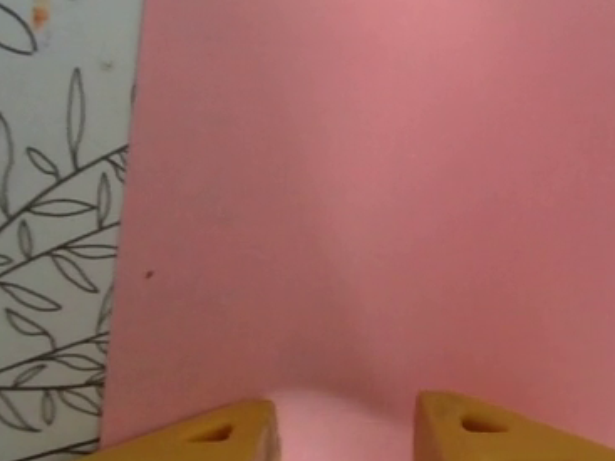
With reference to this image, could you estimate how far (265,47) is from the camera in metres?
0.075

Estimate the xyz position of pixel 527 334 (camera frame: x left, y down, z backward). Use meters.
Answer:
(-0.038, 0.018, -0.113)

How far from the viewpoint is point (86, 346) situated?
74 mm

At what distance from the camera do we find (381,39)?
8.4 centimetres

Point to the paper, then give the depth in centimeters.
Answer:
(473,114), 9.6 centimeters

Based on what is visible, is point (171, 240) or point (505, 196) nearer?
point (171, 240)

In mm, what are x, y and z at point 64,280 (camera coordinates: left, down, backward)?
(25, 5, -69)

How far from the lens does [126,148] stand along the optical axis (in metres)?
0.069

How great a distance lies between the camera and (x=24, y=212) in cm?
6.4

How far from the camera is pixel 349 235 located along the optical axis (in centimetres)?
9.0

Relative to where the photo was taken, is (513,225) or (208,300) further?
(513,225)

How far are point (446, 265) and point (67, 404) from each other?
0.056 metres

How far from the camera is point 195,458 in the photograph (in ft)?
0.247

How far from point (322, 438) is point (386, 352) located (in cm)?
1.6

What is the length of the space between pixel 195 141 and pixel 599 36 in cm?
6.7

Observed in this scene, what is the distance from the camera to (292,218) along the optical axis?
0.084 meters

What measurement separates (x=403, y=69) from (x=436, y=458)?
0.161ft
